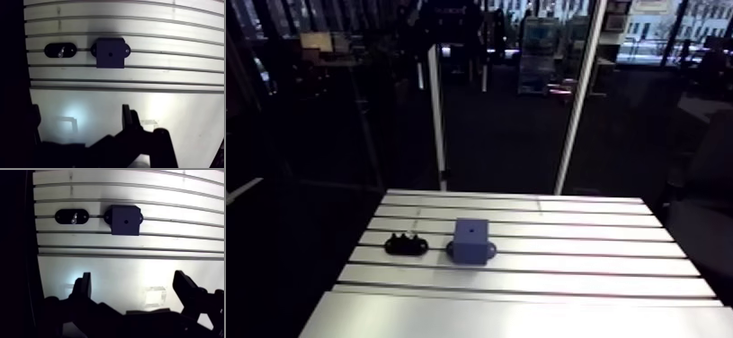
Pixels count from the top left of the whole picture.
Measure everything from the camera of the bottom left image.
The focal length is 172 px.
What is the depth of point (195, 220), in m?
0.502
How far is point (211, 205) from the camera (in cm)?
47.9
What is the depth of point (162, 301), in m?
0.615
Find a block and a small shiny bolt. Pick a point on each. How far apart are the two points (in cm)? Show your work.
Block: at (125, 219), depth ≈ 44.2 cm
Small shiny bolt: at (74, 218), depth ≈ 47.1 cm
Gap in the image plane ≈ 13.8 cm
Depth gap = 47.1 - 44.2 = 2.9 cm
Distance = √(gap in the image plane² + depth gap²) = √(13.8² + 2.9²) = 14.1 cm
